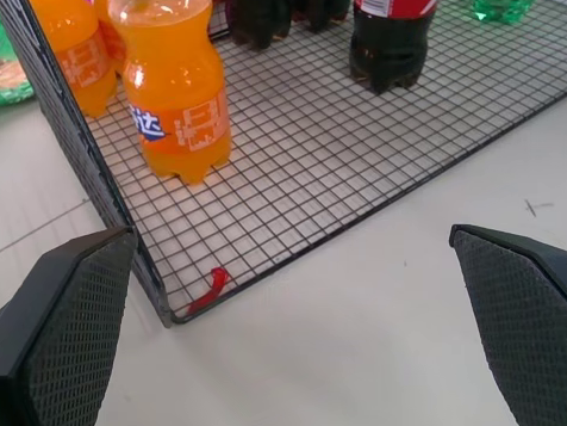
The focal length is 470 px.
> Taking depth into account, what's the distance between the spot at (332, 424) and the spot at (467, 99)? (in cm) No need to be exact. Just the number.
27
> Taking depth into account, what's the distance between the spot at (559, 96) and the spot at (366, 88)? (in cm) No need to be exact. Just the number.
14
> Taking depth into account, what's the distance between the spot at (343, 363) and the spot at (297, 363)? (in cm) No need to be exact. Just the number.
2
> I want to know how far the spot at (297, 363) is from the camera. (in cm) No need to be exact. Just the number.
23
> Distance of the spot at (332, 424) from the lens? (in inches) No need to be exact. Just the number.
8
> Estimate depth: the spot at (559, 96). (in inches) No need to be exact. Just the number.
14
